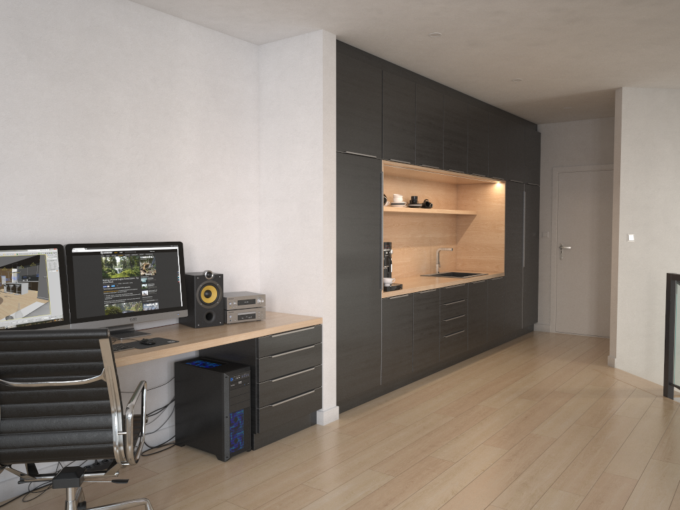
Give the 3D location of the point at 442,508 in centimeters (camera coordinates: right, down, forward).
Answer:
(50, 124, 288)

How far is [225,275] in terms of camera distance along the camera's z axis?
4119 mm

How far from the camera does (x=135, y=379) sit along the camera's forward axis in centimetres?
356

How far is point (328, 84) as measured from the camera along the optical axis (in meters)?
4.02

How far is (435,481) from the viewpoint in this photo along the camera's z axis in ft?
10.4

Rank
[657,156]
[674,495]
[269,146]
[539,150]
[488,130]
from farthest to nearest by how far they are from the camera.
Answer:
[539,150] → [488,130] → [657,156] → [269,146] → [674,495]

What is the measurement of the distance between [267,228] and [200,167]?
692 millimetres

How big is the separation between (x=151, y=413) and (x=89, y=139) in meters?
1.68

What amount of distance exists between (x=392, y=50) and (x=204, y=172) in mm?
1716

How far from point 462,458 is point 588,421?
123 cm

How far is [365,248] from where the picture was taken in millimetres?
4453

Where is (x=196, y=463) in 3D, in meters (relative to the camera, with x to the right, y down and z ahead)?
(-0.83, 1.21, 3.42)

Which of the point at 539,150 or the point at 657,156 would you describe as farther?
the point at 539,150

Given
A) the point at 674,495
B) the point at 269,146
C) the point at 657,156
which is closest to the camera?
the point at 674,495

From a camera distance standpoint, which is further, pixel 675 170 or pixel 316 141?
pixel 675 170

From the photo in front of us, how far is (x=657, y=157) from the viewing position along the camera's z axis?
5683 millimetres

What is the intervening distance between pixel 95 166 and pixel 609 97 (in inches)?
200

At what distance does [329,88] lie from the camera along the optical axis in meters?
4.03

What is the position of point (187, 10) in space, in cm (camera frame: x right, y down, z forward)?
(-94, -150, 362)

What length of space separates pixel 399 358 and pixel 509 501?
2.02m

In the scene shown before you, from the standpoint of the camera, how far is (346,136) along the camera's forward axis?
13.8 ft

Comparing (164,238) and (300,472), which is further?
(164,238)

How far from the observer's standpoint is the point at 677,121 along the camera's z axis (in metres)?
5.69
